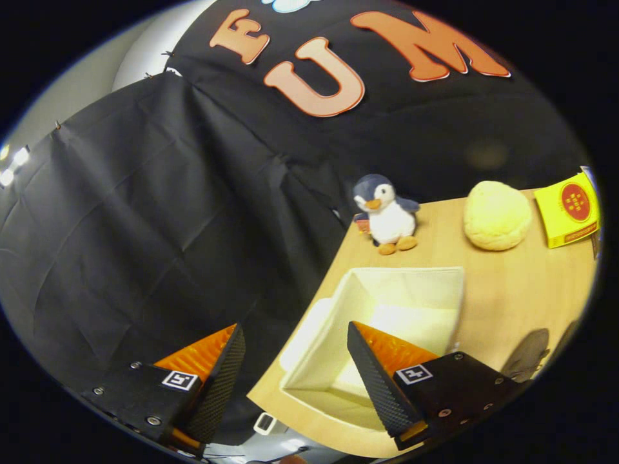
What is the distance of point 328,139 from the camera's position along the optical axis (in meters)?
0.770

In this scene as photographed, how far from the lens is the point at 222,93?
75.1 cm

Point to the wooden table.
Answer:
[510,293]

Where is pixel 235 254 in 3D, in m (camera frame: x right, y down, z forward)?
(-0.309, 0.109, 0.845)

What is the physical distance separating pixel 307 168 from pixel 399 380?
1.003 meters

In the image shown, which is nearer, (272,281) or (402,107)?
(402,107)

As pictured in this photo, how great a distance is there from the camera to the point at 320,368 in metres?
0.284

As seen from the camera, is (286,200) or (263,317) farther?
(286,200)

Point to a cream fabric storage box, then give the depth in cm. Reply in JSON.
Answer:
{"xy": [326, 325], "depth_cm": 30.6}

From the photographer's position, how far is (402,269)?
0.304m

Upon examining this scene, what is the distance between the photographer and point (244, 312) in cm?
80.2

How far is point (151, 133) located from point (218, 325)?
3.490ft

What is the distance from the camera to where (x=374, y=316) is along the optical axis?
414mm

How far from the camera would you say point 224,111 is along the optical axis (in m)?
0.832

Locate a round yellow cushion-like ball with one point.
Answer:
[496,214]

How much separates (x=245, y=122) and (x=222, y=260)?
0.766 m

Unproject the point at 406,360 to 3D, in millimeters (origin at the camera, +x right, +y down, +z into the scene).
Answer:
(52, 74, 81)

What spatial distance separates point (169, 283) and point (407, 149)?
1007 mm

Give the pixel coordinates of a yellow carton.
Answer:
(572,209)

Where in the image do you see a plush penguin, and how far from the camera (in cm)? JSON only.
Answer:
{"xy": [388, 216], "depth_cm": 52.3}

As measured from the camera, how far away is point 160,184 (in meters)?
0.703
